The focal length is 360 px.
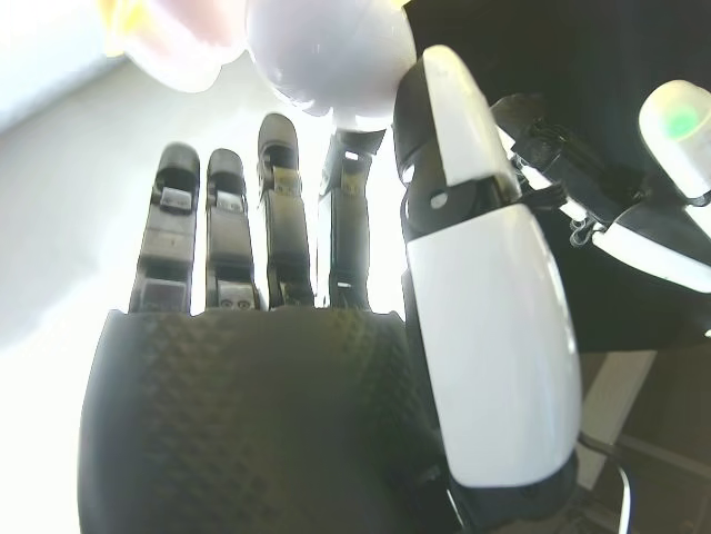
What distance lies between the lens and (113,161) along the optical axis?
0.30m

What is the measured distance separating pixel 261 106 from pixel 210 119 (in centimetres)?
5.2

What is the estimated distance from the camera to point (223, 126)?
0.33m

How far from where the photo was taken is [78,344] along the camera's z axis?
299 millimetres

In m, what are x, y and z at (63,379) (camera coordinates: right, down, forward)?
(-0.256, 0.081, 0.296)

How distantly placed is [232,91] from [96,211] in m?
0.17

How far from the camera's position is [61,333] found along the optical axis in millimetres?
293

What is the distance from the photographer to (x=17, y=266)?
274 millimetres

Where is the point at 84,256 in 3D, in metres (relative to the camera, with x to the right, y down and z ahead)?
(-0.234, -0.026, 0.295)

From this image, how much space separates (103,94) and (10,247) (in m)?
0.15

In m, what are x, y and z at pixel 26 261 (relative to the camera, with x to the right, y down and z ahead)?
(-0.273, -0.020, 0.277)

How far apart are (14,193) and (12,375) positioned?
0.15 meters

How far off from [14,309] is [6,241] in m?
0.06

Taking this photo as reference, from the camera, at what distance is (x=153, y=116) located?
12.04 inches

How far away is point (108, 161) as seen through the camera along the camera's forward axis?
0.29 m

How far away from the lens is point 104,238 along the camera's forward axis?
30.0 centimetres

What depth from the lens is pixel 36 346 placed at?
285 mm
